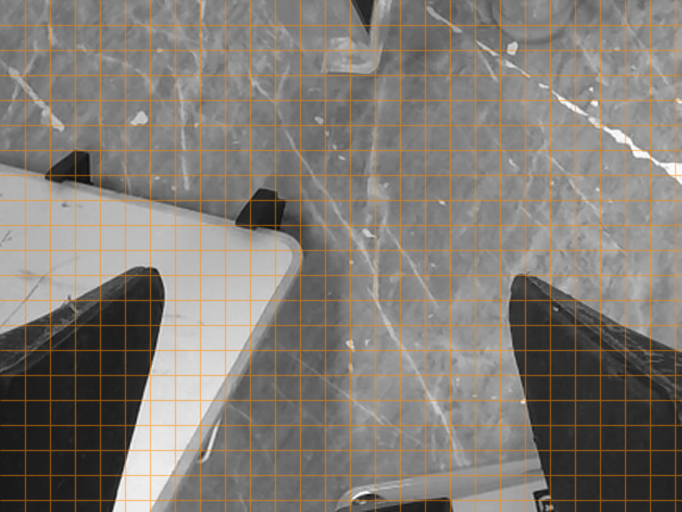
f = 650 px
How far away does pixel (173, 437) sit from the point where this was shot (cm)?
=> 30.3 cm
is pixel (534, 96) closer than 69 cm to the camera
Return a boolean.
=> true
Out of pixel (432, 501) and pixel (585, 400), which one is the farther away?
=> pixel (432, 501)
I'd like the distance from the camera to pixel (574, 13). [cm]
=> 38.2 cm
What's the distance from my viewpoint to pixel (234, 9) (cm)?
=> 44.8 cm
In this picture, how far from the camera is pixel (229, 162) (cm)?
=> 42.9 cm
